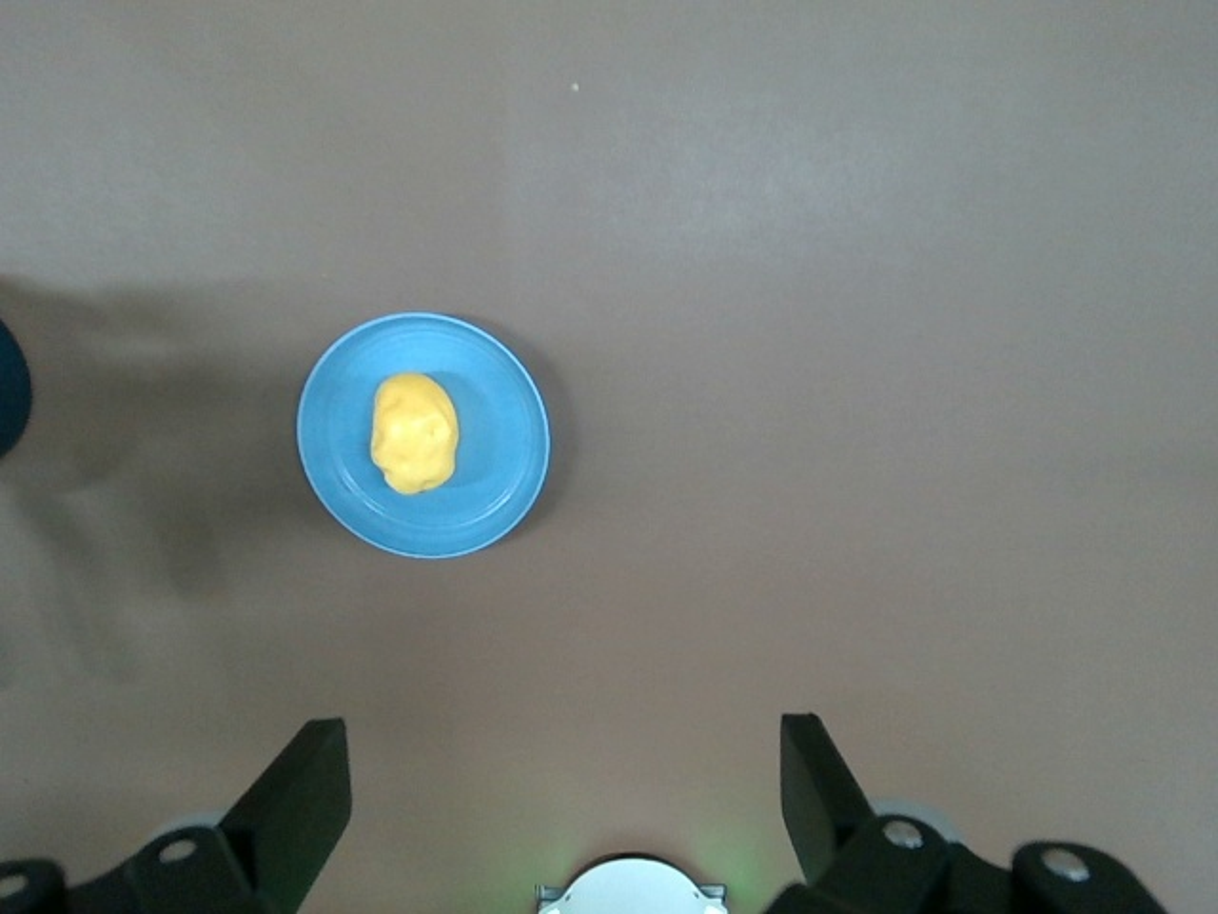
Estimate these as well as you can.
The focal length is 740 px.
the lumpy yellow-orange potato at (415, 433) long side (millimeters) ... 90
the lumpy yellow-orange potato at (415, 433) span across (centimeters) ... 6
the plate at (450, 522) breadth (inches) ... 8
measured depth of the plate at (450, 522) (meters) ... 0.61
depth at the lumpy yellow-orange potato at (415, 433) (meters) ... 0.55
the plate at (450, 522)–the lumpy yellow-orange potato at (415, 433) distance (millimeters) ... 95
